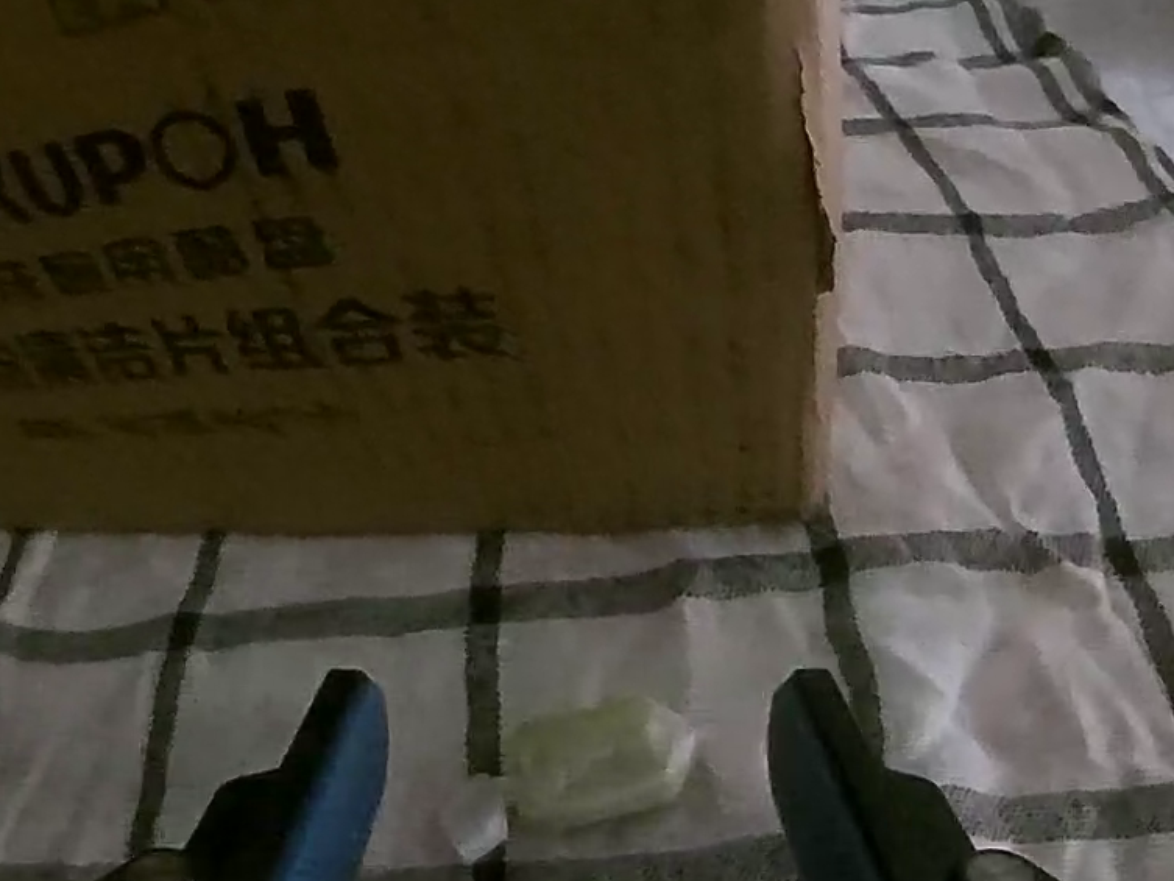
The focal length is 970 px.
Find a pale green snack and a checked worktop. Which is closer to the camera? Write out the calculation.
Pale green snack: at (604, 758), depth ≈ 14.0 cm
Checked worktop: at (1032, 326), depth ≈ 19.4 cm
Compare the depths: 14.0 < 19.4
Closer to the camera: pale green snack
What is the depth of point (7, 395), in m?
0.159
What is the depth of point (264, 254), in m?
0.130
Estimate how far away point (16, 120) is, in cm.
11.4
